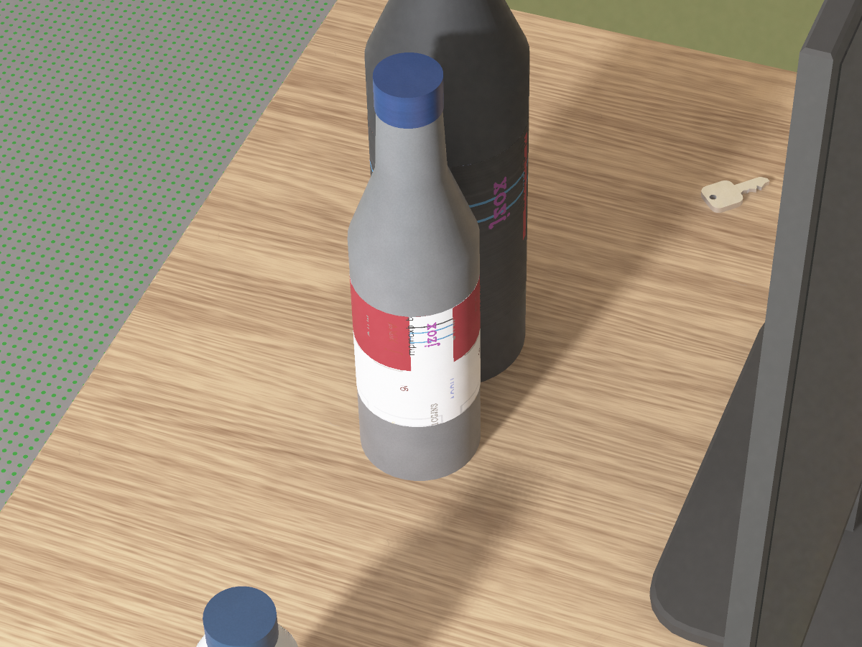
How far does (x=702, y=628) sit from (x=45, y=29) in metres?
1.657

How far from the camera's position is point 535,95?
4.203 ft

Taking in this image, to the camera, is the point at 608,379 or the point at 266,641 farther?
the point at 608,379

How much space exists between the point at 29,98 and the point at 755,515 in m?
1.878

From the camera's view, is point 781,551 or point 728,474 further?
point 728,474

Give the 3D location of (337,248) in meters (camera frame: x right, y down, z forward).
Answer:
(-0.050, -0.041, 1.196)

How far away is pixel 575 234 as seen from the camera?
1.200 meters

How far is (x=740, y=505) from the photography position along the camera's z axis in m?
1.054

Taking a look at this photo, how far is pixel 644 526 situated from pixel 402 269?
0.605ft

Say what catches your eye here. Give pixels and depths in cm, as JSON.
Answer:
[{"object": "key", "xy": [730, 193], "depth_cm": 121.5}]

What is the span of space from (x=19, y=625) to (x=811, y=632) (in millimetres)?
364

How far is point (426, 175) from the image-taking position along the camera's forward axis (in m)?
0.958

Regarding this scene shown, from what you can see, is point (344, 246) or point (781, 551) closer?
point (781, 551)

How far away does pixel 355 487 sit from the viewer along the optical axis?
1.080m

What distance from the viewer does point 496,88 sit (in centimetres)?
99.4

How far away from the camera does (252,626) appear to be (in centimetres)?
89.5

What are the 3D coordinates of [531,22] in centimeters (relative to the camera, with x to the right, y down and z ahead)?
(6.0, -18.0, 132.8)

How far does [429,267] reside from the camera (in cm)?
98.0
